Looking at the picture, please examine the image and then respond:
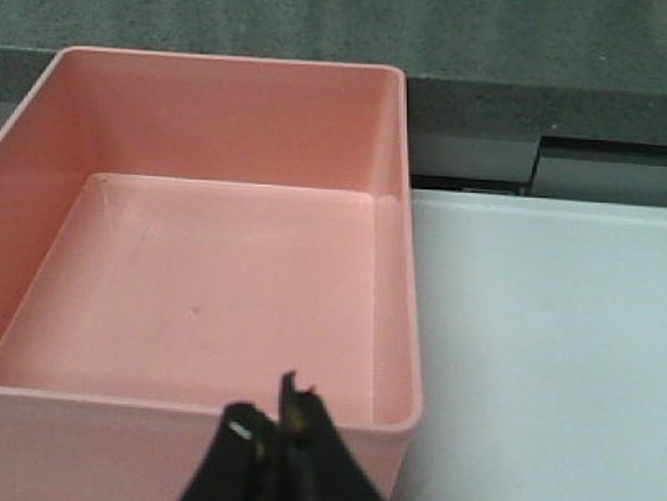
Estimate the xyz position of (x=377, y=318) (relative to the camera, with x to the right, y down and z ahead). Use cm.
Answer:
(2.7, 4.1, 49.4)

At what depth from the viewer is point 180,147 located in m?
0.59

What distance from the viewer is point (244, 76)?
1.826ft

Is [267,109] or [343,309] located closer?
[343,309]

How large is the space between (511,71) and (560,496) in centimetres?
29.7

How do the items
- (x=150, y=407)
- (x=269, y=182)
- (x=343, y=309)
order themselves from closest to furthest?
(x=150, y=407) < (x=343, y=309) < (x=269, y=182)

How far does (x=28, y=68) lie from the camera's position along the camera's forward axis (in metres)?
0.57

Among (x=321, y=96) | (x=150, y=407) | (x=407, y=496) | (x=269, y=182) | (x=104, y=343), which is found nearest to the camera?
(x=150, y=407)

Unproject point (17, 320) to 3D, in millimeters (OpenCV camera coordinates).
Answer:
(-192, 43, 481)

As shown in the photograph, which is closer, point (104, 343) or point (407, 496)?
point (407, 496)

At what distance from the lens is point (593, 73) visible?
59.0cm

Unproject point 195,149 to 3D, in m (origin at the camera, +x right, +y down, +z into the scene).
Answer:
(-0.102, -0.075, 0.594)

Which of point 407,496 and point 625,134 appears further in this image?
point 625,134

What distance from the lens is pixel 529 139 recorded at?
23.74 inches

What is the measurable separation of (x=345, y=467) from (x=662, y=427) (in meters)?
0.42

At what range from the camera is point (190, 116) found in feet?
1.89

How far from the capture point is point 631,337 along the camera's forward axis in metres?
0.52

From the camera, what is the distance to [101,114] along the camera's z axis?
578 mm

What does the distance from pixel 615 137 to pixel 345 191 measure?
0.19 m

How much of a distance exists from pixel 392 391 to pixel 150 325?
0.17 meters

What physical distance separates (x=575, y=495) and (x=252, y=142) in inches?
12.44

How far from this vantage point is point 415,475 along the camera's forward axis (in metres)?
0.42

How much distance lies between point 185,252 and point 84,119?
0.432ft
